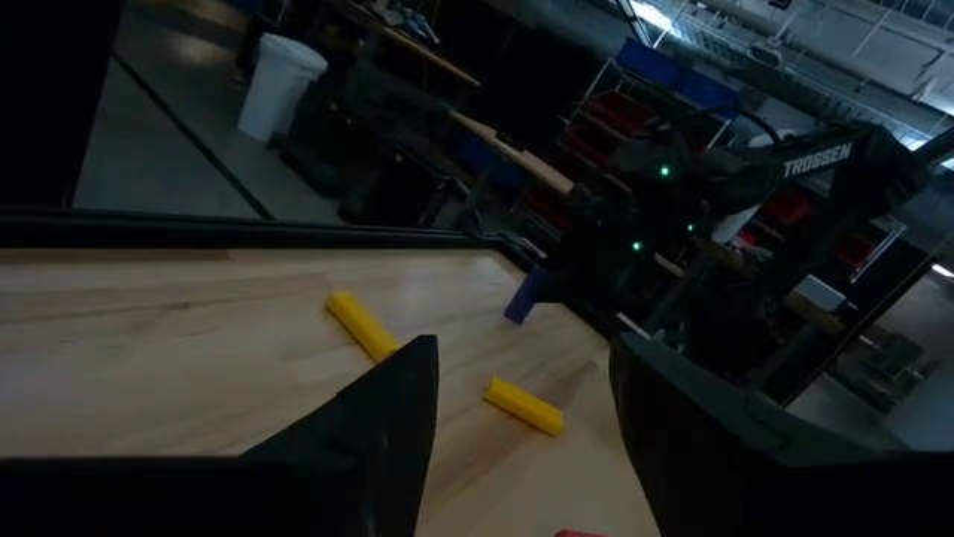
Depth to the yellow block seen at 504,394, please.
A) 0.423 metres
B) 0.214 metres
A) 0.423 metres
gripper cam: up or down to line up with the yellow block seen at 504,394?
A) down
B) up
A) down
